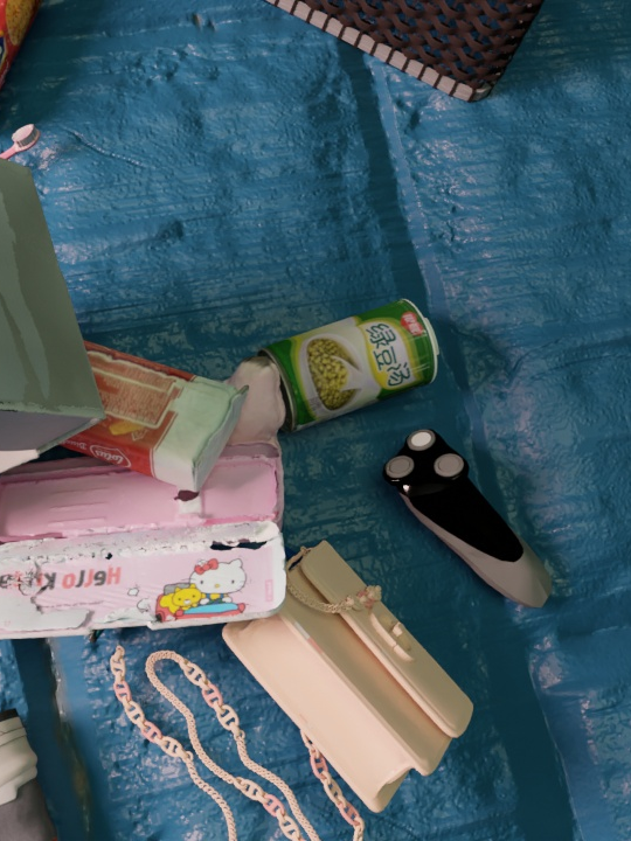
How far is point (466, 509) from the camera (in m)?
0.757
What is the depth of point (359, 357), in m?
0.758
